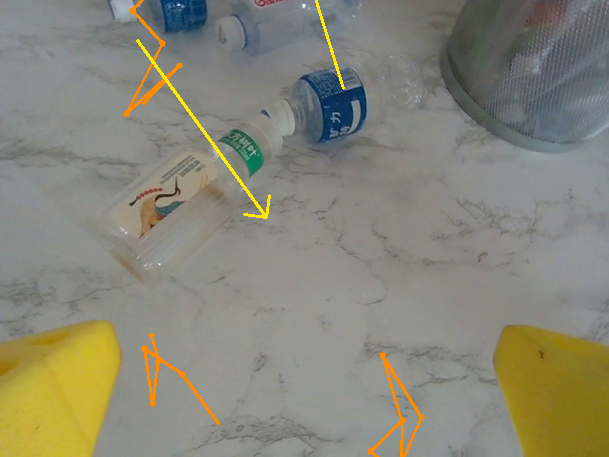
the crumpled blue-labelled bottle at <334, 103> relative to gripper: Right by 2.1 centimeters, up by 0.7 centimeters, forward by 26.6 centimeters
